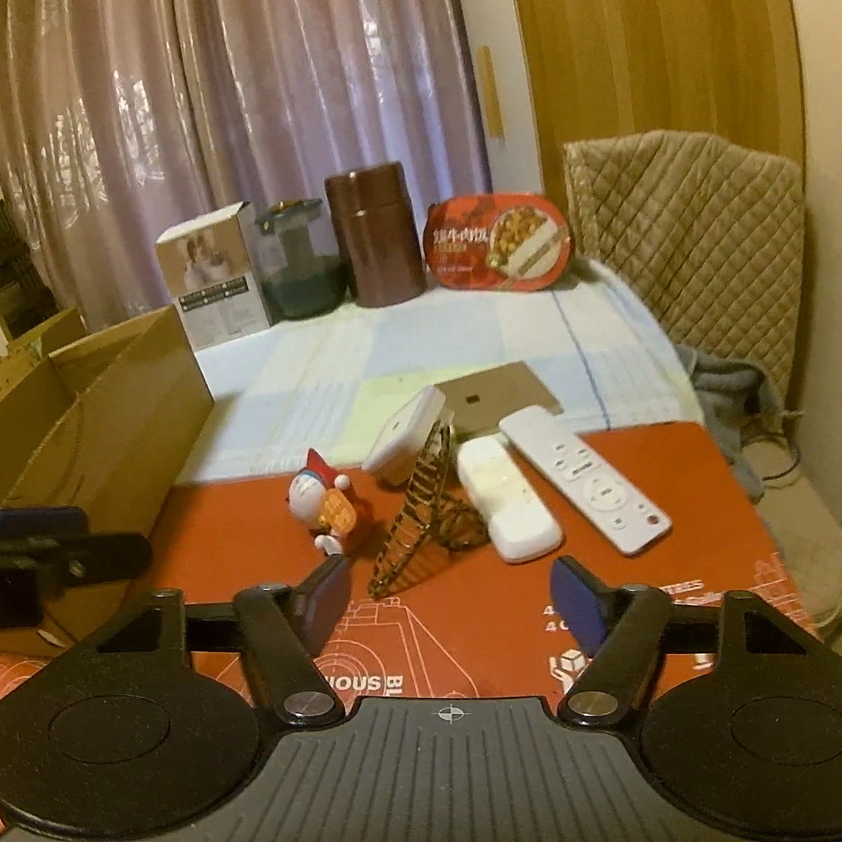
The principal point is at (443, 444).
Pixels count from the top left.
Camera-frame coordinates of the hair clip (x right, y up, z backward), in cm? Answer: (-1.9, -3.6, -27.8)
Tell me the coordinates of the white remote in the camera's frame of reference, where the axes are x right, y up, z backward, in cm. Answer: (8.7, -1.9, -30.3)
